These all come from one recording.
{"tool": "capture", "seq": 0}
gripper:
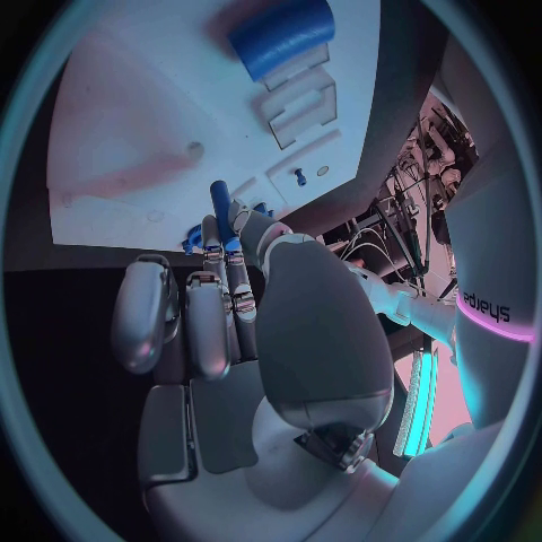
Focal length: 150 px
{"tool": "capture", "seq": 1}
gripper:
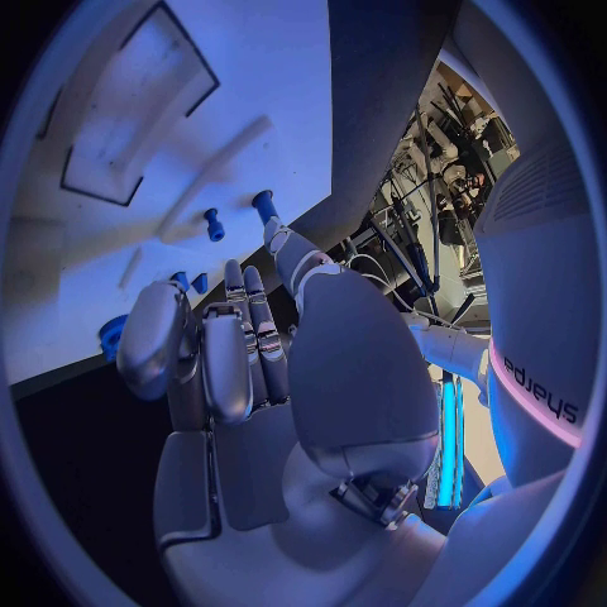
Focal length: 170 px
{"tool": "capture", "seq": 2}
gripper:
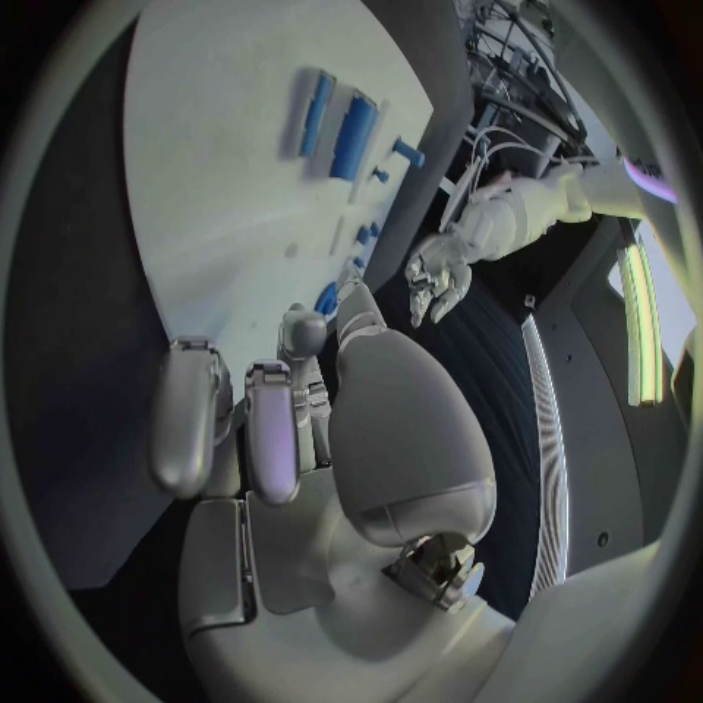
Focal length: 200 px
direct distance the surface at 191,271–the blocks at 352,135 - 14.7 centimetres
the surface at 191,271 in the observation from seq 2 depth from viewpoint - 11.2 centimetres
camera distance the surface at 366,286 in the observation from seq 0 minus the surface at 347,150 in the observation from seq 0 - 17.0 centimetres
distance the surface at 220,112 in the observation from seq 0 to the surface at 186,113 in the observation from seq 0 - 2.8 centimetres
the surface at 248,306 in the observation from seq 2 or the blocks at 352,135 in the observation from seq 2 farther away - the surface at 248,306 in the observation from seq 2
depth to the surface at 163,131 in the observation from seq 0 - 8.9 centimetres
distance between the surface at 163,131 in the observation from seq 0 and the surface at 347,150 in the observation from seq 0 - 24.7 centimetres
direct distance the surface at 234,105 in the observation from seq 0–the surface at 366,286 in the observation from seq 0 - 42.7 centimetres
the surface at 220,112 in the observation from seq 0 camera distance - 9.9 centimetres
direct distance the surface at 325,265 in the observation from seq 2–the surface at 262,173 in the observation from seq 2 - 16.7 centimetres
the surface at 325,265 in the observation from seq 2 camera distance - 27.8 centimetres
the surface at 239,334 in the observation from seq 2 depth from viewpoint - 20.1 centimetres
